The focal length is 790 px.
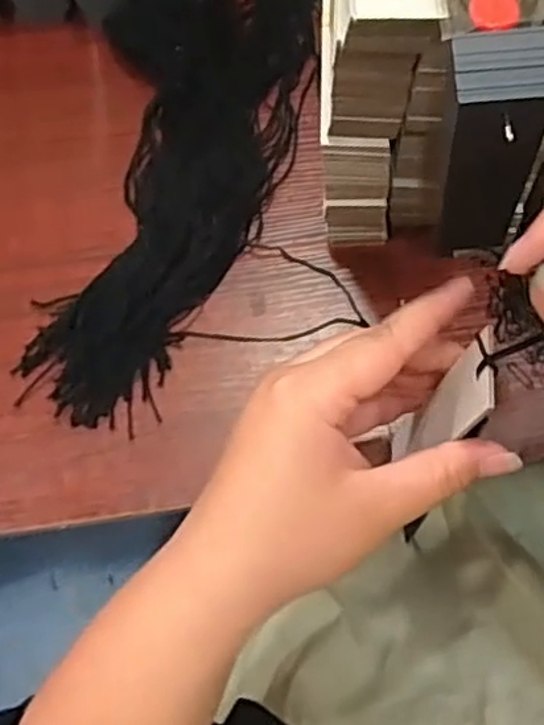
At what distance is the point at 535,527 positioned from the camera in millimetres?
602

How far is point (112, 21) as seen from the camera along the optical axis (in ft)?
1.60

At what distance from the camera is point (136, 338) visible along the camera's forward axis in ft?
1.43

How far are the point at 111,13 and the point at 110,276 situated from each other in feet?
0.60

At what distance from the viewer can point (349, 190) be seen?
1.277ft

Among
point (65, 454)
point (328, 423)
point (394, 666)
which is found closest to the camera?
point (328, 423)

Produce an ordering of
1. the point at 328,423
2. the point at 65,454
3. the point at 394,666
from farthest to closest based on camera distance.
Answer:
1. the point at 394,666
2. the point at 65,454
3. the point at 328,423

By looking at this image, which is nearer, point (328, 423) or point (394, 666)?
point (328, 423)

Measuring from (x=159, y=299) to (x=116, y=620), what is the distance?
6.97 inches

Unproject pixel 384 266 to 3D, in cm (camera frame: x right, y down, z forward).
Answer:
(6.4, -5.5, 43.9)

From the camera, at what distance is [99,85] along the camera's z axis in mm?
492

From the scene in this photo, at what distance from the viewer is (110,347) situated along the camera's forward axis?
43.5 cm

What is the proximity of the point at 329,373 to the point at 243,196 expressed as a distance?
198 mm

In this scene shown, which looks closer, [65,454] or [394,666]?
[65,454]

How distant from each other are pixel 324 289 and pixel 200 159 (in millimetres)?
105

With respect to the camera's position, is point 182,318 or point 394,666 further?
point 394,666

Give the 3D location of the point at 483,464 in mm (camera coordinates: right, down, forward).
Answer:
(80, 37, 300)

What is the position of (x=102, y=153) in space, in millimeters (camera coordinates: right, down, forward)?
(-101, -127, 483)

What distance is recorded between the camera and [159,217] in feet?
1.46

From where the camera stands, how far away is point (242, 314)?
0.44 metres

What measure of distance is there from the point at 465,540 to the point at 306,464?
0.31 meters

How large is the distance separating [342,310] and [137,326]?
10.8 centimetres

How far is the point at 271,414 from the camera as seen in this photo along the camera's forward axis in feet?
0.94
